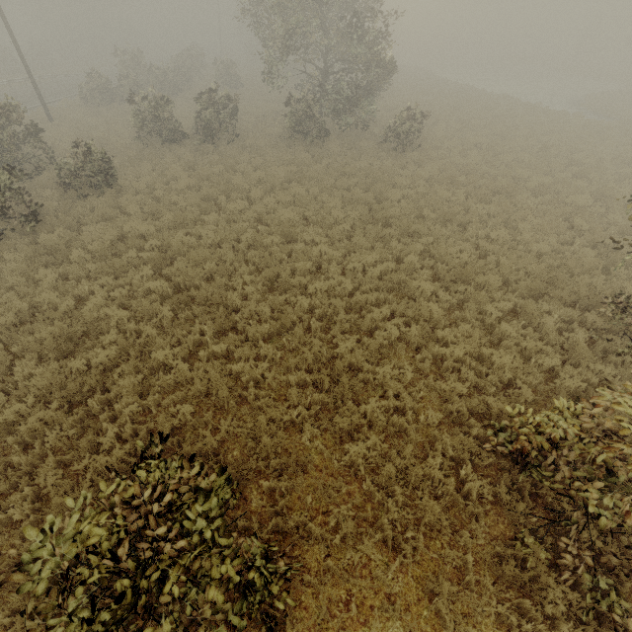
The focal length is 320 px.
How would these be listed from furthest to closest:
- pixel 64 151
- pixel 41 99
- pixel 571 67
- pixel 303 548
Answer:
pixel 571 67 > pixel 41 99 > pixel 64 151 > pixel 303 548

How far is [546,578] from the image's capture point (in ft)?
13.8

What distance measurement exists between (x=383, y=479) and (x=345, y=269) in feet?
21.7

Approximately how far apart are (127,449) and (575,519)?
7.44m

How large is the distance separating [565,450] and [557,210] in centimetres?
1155

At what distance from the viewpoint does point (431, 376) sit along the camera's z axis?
708 centimetres

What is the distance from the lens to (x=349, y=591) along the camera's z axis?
4613 mm

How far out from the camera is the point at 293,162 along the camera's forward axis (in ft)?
54.7

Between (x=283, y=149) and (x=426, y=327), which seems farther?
(x=283, y=149)

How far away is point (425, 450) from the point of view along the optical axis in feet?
19.9

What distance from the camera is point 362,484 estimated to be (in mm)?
5664

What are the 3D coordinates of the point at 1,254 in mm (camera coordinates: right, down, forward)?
(-9712, -1906, 9758)

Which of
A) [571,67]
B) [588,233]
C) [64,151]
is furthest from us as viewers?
[571,67]

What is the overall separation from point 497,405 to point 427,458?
204cm

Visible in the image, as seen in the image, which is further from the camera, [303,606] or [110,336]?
[110,336]

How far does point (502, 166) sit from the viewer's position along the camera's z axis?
16.7 meters

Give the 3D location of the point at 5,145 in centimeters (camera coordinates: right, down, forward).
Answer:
(-1302, -714, 1325)

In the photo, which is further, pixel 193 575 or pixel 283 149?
pixel 283 149

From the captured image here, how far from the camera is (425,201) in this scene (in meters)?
13.3

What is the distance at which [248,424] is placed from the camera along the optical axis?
6.22m
